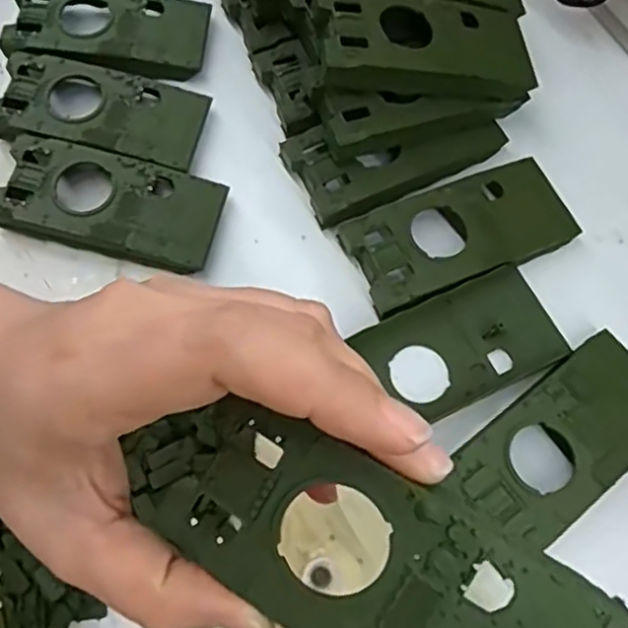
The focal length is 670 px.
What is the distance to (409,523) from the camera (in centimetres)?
16.2

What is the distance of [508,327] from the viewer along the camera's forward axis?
1.009 ft

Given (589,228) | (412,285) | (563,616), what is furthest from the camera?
(589,228)

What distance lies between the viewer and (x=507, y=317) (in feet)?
1.012

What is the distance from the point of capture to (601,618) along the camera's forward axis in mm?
159

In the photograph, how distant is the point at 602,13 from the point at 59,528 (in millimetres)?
357

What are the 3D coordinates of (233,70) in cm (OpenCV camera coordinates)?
(-4.4, -13.1, 34.7)

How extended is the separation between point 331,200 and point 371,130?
0.119 feet

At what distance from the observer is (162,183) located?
31.1 centimetres

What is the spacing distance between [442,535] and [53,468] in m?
0.094

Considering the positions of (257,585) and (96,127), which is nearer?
(257,585)

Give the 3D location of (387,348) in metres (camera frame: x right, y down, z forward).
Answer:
(0.033, 0.015, 0.303)

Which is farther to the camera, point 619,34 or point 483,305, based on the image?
point 619,34

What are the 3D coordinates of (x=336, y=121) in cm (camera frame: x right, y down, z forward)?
(1.0, -8.7, 29.6)

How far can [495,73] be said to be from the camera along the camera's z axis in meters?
0.304

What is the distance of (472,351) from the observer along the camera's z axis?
305 millimetres

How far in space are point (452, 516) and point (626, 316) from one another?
19.3 cm

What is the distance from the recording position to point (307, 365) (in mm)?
132

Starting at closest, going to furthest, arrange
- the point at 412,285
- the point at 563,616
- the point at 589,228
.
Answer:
the point at 563,616 < the point at 412,285 < the point at 589,228

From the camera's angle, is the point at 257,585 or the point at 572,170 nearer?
the point at 257,585

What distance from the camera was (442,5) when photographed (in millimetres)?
309

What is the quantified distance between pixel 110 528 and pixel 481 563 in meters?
0.091

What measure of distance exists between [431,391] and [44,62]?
0.249 m
